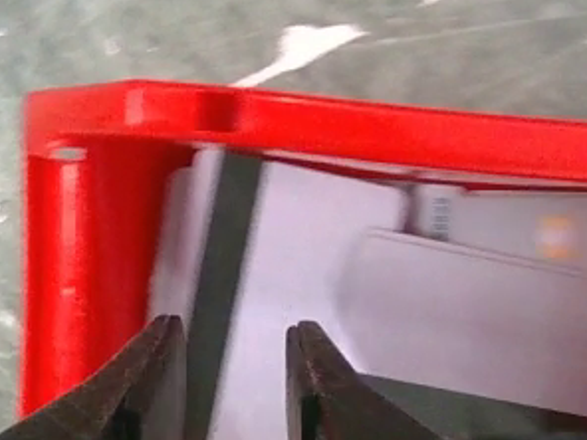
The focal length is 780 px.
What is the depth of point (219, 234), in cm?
20.5
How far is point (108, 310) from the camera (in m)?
0.19
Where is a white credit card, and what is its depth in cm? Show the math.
Location: (445, 316)
Opposite edges: (493, 396), (520, 258)
Size in pixels = √((520 − 493)² + (396 − 258)²) = 141 px
Physical size ≈ 3.8 cm
Depth = focal length × physical size ÷ size in pixels = 780 × 3.8 ÷ 141 = 21.0 cm
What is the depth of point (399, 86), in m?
0.21
